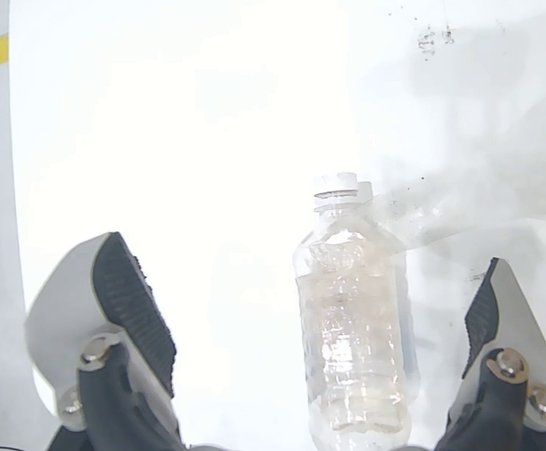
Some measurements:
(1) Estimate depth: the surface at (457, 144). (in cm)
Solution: It's 23 centimetres away.
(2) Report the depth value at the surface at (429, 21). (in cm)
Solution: About 24 centimetres from the camera.
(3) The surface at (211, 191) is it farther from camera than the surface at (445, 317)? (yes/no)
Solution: yes
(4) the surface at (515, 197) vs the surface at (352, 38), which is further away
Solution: I think the surface at (352, 38).
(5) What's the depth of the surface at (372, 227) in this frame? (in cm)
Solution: It's roughly 23 centimetres from the lens.
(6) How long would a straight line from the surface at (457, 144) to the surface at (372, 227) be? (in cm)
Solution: About 8 centimetres.
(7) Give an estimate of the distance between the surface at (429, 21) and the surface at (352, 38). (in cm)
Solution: Somewhere around 5 centimetres.
